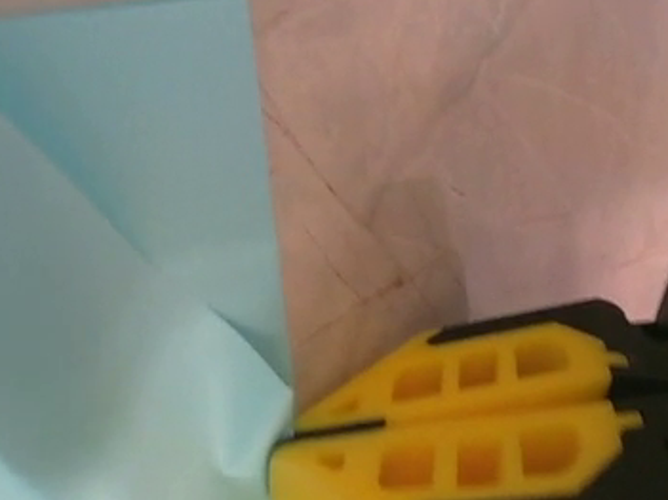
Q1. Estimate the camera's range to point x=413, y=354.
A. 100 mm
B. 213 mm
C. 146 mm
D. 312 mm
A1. C

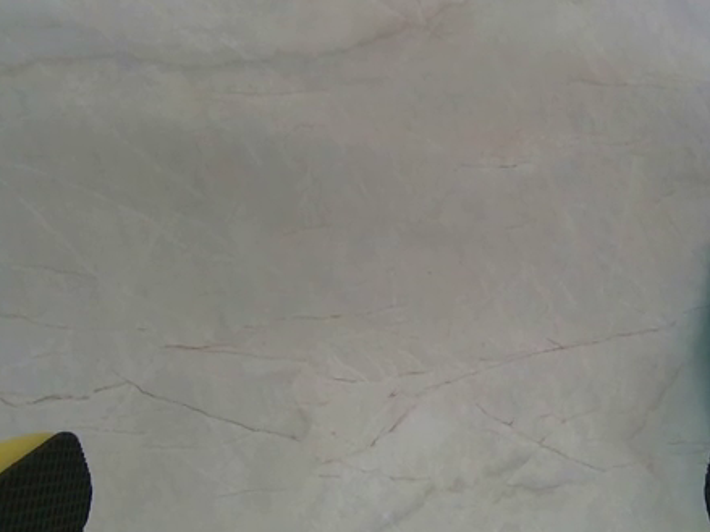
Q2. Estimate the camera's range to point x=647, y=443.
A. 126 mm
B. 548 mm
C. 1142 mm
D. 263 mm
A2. D

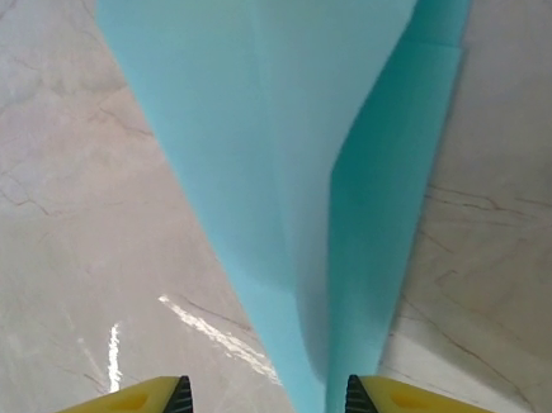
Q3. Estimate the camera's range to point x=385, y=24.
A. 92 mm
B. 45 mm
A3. A

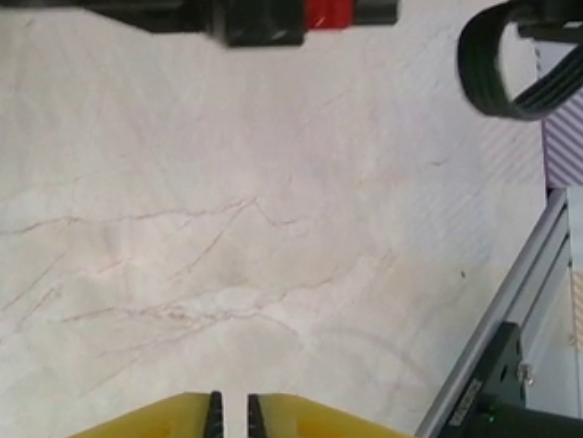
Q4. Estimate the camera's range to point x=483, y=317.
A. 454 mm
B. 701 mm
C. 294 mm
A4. A

